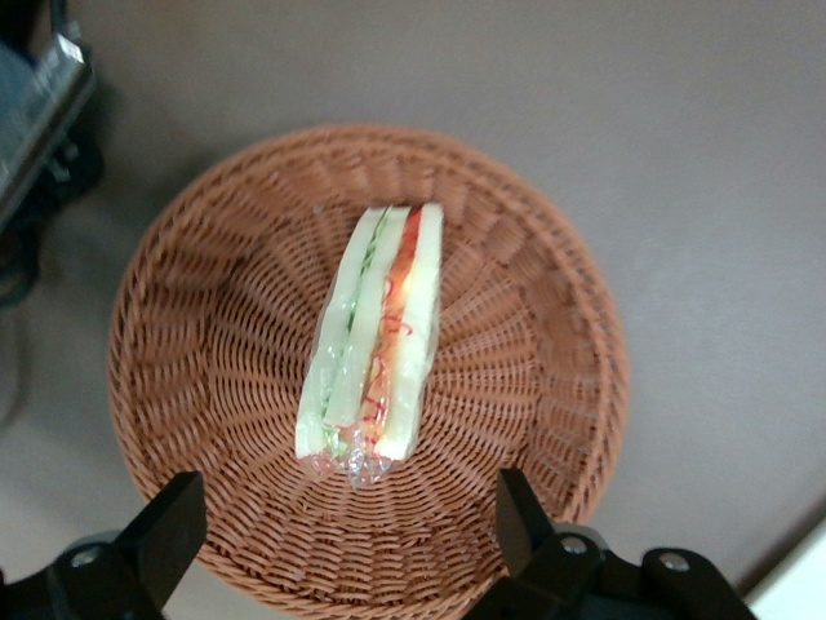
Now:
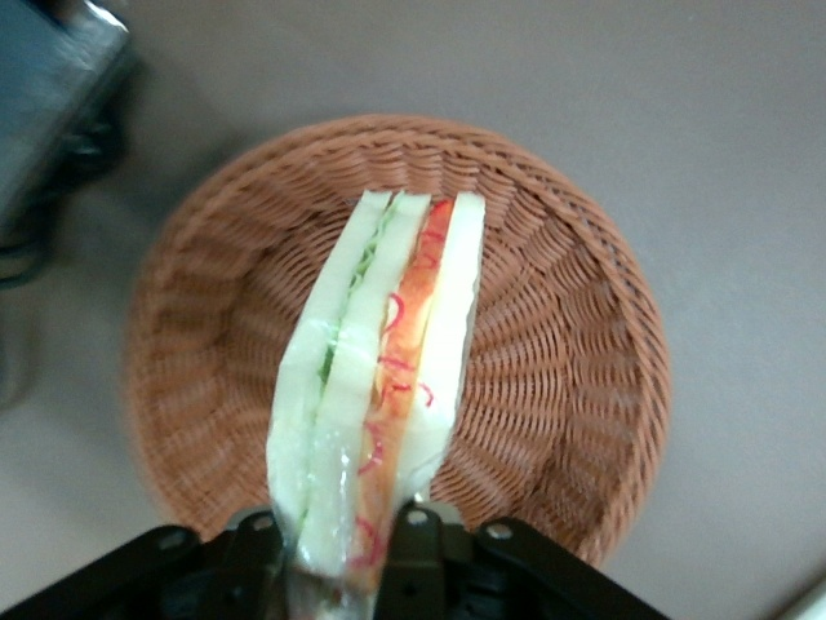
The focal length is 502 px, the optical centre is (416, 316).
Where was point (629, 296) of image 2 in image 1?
[582, 283]
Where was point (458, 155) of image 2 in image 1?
[413, 158]
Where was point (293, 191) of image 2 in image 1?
[261, 201]
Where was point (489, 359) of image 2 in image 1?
[458, 351]
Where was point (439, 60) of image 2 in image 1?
[393, 67]
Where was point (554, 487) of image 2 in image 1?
[528, 466]
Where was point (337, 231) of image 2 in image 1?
[307, 237]
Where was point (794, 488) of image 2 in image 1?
[756, 454]
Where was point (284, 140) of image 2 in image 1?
[249, 152]
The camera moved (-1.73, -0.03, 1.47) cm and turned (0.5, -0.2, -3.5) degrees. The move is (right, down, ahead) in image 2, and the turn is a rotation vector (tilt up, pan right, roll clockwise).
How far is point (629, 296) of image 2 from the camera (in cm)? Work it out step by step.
Match in image 1: (582, 283)
Lens distortion: small
Corrected for the turn = (582, 283) rotated by (-0.5, 0.2, 3.5) degrees = (585, 298)
Disparity in x = 585 - 629 = -44 px
Pixels from centre = 585 - 416 = 169 px
Depth = (focal length · move right - pixels from centre · move ahead) / disparity = (502 · (-1.73) - 169 · 1.47) / (-44) = (-868.46 - 248.43) / (-44) = -1116.89 / (-44) = 25.4 cm
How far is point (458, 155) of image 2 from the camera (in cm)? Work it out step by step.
Match in image 1: (413, 158)
Lens distortion: small
Corrected for the turn = (413, 158) rotated by (-0.5, 0.2, 3.5) degrees = (424, 163)
Disparity in x = 424 - 458 = -34 px
Pixels from centre = 424 - 416 = 8 px
Depth = (focal length · move right - pixels from centre · move ahead) / disparity = (502 · (-1.73) - 8 · 1.47) / (-34) = (-868.46 - 11.76) / (-34) = -880.22 / (-34) = 25.9 cm
